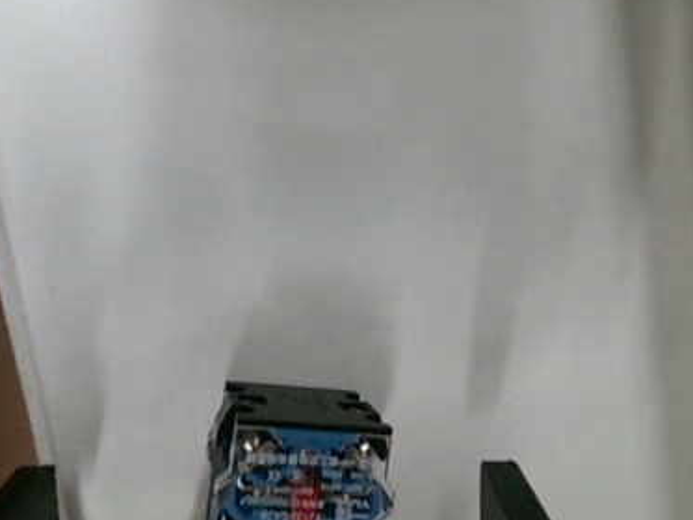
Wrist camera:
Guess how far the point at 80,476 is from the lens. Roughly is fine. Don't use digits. Sixteen centimetres
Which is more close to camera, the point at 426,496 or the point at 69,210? The point at 69,210
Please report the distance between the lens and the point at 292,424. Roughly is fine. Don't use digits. Fifteen centimetres
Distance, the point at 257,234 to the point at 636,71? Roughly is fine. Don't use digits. Ten centimetres
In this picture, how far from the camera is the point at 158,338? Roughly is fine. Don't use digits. Sixteen centimetres
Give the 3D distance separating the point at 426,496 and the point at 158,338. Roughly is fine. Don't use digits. Eight centimetres
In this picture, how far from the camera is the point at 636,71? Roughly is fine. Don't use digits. Eighteen centimetres
